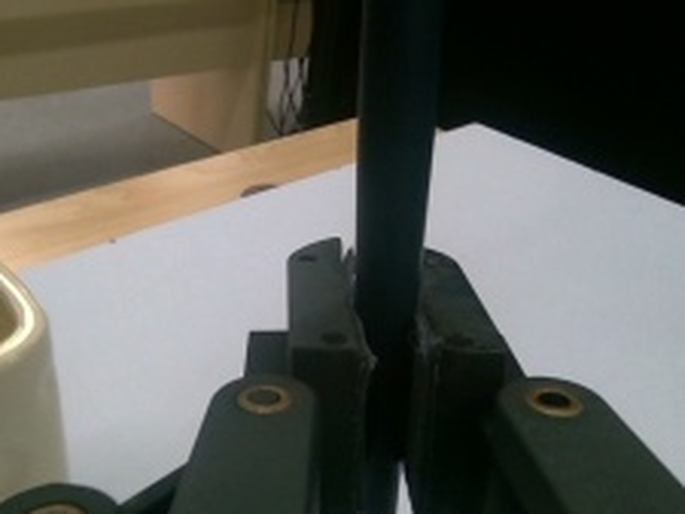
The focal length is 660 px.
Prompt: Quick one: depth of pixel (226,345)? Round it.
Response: 33 cm.

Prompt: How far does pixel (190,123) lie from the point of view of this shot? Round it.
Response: 223 cm.

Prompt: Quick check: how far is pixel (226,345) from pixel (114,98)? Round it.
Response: 233 cm.

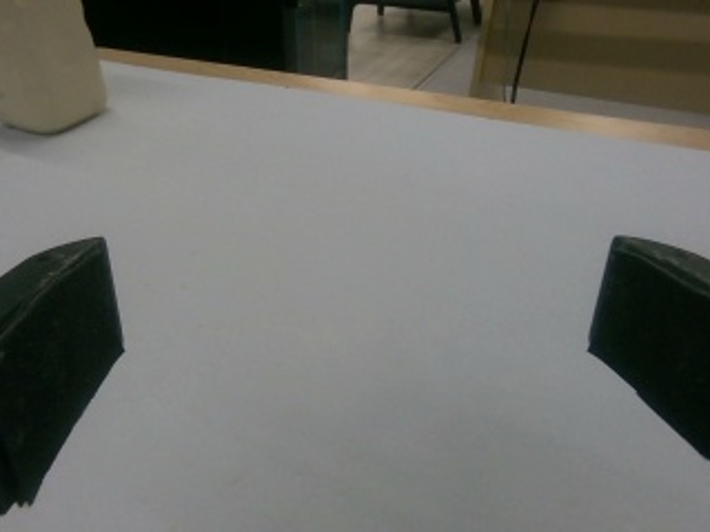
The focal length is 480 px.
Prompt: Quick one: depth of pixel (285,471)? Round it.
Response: 17 cm.

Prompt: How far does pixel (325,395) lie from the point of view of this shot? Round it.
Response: 20 cm.

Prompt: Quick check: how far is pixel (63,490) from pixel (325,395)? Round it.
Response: 10 cm.

